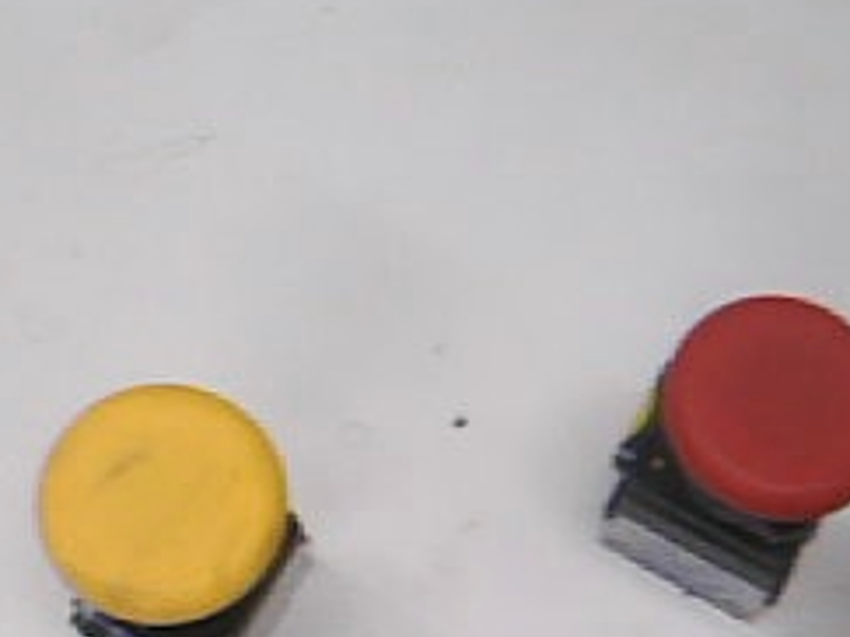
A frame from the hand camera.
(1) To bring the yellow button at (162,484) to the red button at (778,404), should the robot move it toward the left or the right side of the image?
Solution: Right.
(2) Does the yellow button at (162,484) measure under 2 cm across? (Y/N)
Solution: N.
